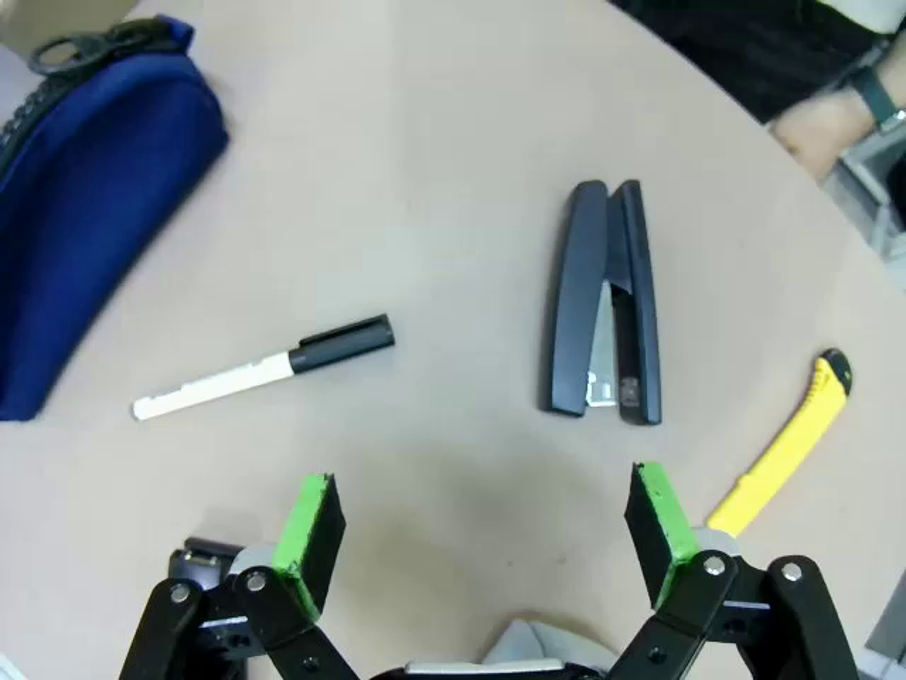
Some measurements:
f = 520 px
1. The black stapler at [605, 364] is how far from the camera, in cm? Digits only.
24.0
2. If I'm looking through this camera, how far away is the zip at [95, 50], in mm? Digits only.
157
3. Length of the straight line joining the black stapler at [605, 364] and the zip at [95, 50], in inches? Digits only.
11.0
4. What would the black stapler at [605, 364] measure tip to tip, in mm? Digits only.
107
